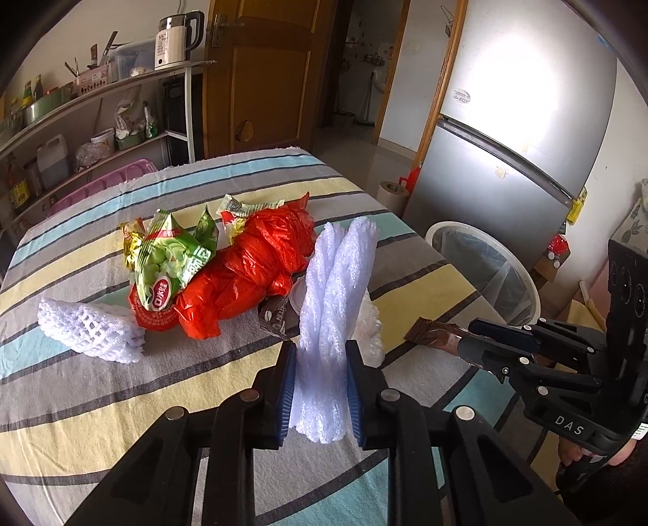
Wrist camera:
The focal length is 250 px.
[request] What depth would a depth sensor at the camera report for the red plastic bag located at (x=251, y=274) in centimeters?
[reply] 14.9
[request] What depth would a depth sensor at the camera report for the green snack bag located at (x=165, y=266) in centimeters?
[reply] 12.5
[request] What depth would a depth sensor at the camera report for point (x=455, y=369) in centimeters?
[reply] 16.5
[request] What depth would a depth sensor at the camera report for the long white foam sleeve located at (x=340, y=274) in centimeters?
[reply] 11.4
